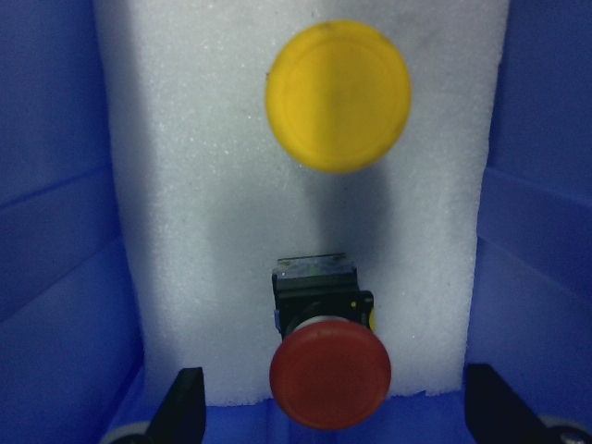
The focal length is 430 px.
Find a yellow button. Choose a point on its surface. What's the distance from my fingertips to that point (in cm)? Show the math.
Where the fingertips would meet: pixel (331, 377), depth: about 16.0 cm
Yellow button: pixel (338, 95), depth: about 10.9 cm
Forward = object depth - fingertip depth = 10.9 - 16.0 = -5.1 cm
Right of the fingertips: about -0.2 cm
Down from the fingertips: about -9.0 cm
Distance = sqrt(forward^2 + right^2 + down^2) = sqrt((-5.1)^2 + (-0.2)^2 + (-9.0)^2) = 10.3 cm
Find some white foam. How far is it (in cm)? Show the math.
Pixel: (186, 232)
Edge pixels: (119, 203), (478, 203)
Span in the image = 478 - 119 = 359 px
True span: about 16.3 cm
Distance = focal length * true span / span in the image = 430 * 16.3 / 359 = 19.5 cm
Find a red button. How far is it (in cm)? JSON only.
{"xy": [330, 373], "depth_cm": 13.1}
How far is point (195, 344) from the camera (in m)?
0.21
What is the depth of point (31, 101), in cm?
13.6
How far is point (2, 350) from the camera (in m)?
0.12
